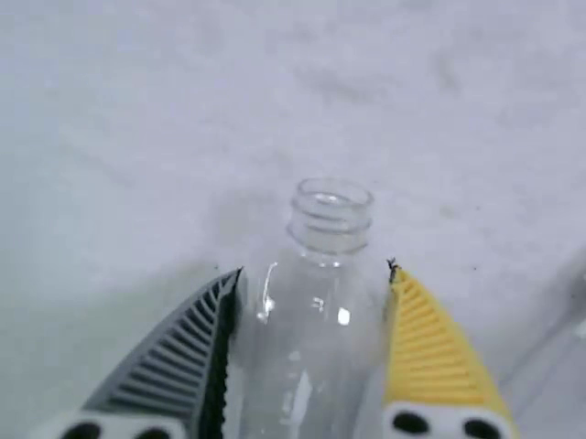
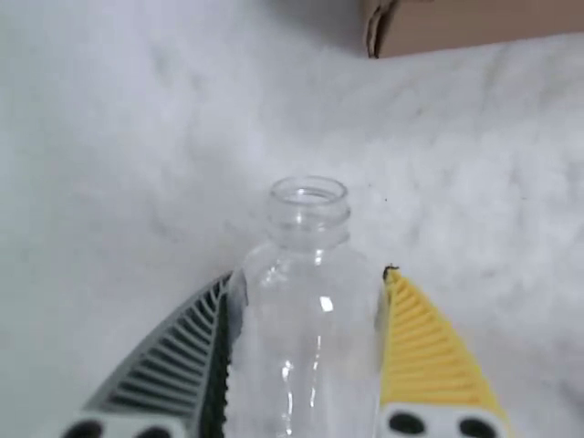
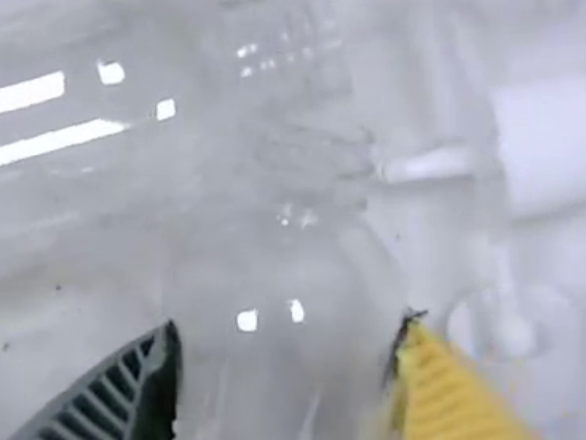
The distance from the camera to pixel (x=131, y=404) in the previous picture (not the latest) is nine centimetres.
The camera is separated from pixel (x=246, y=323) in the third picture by fifteen centimetres.
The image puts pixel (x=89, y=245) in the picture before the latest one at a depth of sixteen centimetres.
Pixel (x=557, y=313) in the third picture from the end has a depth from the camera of sixteen centimetres.
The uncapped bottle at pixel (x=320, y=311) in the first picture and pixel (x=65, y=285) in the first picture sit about eight centimetres from each other.
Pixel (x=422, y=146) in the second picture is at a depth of fourteen centimetres.
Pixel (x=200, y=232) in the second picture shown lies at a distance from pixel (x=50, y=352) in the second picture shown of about eight centimetres.
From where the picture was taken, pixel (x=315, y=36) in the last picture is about thirteen centimetres away.
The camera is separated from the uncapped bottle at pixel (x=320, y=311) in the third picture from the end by thirteen centimetres.
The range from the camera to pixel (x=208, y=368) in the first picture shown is nine centimetres.
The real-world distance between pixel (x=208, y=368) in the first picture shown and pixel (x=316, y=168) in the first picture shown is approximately seven centimetres.
